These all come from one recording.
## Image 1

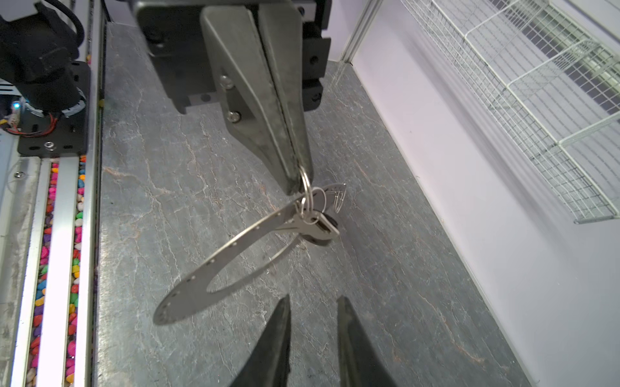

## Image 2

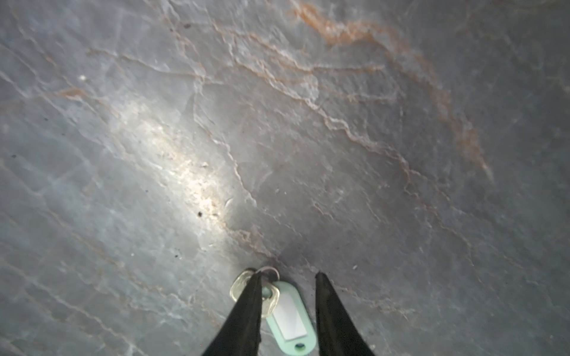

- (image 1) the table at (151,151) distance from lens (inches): 15.4
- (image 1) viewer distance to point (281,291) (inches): 14.3
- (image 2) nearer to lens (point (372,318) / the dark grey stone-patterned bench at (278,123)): dark grey stone-patterned bench at (278,123)
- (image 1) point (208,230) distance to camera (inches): 14.4
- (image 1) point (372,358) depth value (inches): 2.4
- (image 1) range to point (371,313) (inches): 15.9
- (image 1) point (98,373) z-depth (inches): 9.8
